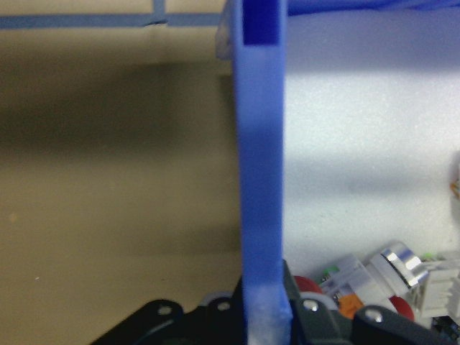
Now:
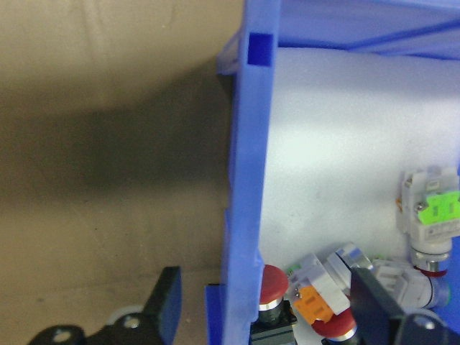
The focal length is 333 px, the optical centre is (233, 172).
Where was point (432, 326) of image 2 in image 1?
on the gripper
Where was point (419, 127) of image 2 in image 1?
out of view
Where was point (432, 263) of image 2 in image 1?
out of view
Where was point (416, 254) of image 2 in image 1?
out of view
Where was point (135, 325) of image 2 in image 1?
on the gripper
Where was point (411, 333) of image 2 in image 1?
on the gripper
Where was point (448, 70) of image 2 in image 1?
out of view
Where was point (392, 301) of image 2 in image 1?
on the gripper
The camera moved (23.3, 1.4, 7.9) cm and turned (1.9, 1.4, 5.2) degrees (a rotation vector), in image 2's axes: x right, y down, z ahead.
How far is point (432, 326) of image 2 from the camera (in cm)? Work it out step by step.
In image 1: it moves with the camera, so can't triangulate
Estimated depth ≈ 9.8 cm
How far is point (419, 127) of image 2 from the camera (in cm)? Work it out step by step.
In image 1: out of view, so can't triangulate
Estimated depth ≈ 27.8 cm
